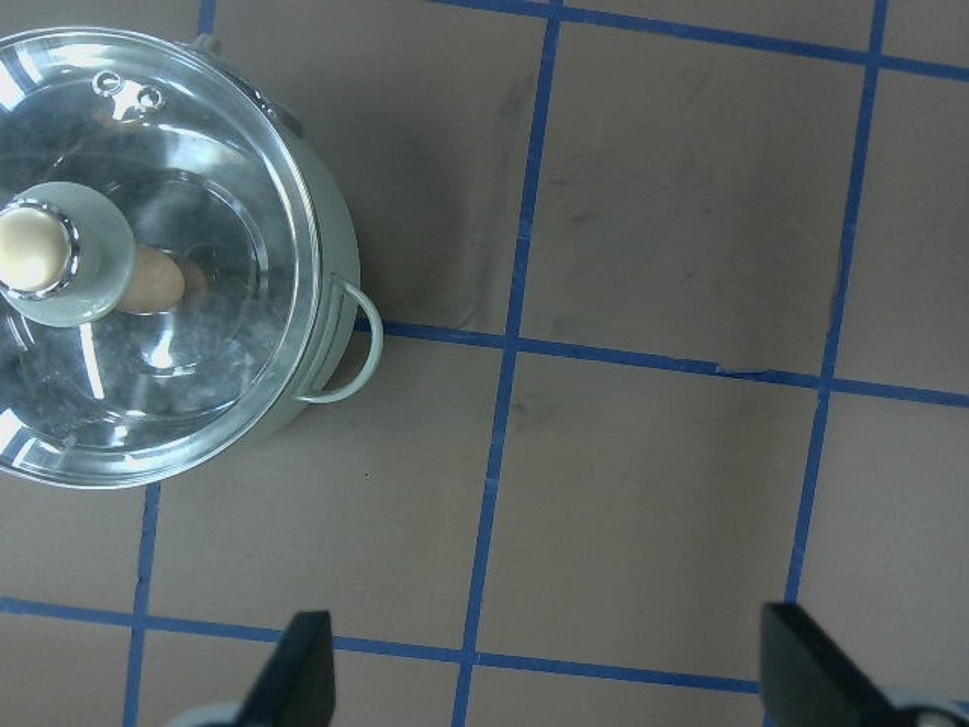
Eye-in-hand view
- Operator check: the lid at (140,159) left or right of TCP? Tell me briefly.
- Left for the lid at (140,159).
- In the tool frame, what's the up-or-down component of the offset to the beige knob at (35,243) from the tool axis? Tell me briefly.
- Shift 3.8 inches up to line up.
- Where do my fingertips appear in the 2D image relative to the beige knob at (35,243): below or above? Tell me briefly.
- The fingertips appear below the beige knob at (35,243) in the 2D image.
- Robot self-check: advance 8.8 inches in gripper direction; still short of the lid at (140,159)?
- yes
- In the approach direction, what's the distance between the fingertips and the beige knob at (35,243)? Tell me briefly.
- 6.0 inches ahead.
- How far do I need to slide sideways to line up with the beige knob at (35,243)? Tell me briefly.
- Roughly 8.2 inches left.
